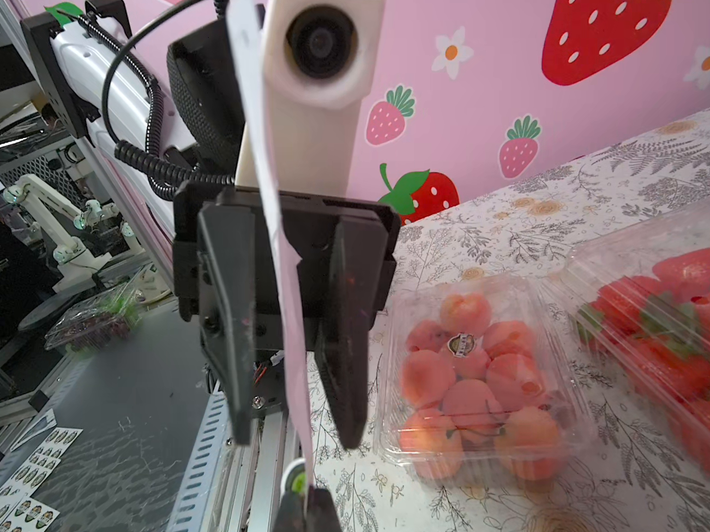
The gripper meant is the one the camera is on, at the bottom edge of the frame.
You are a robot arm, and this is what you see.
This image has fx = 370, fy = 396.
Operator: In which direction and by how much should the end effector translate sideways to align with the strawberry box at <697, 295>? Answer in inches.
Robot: 10.2 inches right.
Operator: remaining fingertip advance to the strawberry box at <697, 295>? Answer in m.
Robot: ~0.159 meters.
